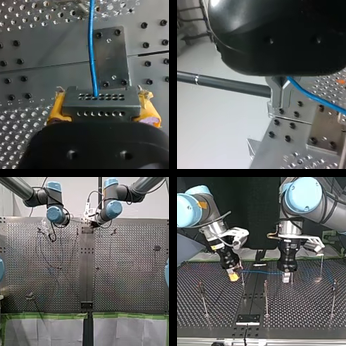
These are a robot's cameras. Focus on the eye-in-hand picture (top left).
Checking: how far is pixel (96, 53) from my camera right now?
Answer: Approx. 368 millimetres
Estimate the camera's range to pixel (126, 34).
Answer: Approx. 358 millimetres
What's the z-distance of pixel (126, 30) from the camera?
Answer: Approx. 357 millimetres
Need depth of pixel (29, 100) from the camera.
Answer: Approx. 388 millimetres
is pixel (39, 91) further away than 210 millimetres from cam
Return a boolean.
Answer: True
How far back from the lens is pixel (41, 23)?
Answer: Approx. 377 millimetres
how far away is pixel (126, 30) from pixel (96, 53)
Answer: Approx. 63 millimetres
